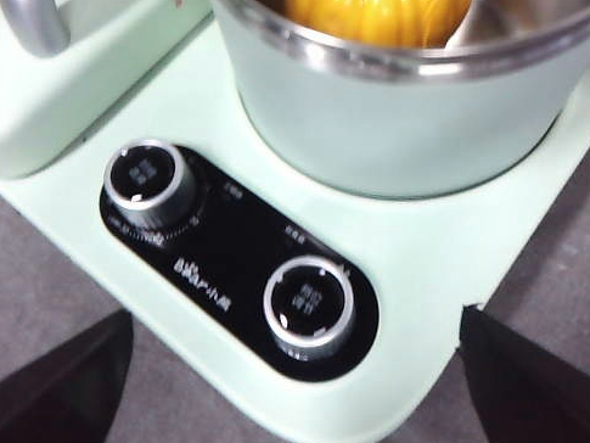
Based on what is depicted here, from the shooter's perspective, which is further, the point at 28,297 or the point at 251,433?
the point at 28,297

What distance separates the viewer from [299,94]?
7.31 inches

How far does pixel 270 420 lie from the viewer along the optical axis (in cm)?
20.1

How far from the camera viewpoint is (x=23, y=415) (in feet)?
0.27

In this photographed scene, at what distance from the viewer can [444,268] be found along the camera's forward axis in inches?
8.58

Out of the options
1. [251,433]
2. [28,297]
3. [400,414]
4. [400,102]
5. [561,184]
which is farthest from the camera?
[28,297]

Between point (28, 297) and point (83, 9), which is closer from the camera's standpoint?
point (83, 9)

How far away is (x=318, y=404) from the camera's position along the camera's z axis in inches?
7.92

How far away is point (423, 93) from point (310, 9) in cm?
8.2

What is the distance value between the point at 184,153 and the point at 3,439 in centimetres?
18.0

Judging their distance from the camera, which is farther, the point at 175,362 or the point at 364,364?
the point at 175,362

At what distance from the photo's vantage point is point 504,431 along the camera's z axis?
0.10 meters

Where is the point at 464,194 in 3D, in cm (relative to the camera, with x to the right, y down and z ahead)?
(7.1, -1.2, 22.9)

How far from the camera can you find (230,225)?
0.760 feet

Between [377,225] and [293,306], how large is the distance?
0.05m

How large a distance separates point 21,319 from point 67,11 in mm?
154

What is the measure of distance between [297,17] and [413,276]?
0.12m

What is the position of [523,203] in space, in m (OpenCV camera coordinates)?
(0.094, -0.007, 0.226)

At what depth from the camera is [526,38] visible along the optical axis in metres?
0.15

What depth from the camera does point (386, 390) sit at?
20.2cm

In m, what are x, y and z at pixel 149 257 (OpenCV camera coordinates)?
(-0.060, 0.015, 0.228)

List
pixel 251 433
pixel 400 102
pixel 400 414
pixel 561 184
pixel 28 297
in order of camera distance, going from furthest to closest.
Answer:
pixel 28 297, pixel 251 433, pixel 561 184, pixel 400 414, pixel 400 102

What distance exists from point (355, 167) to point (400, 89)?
2.22 inches
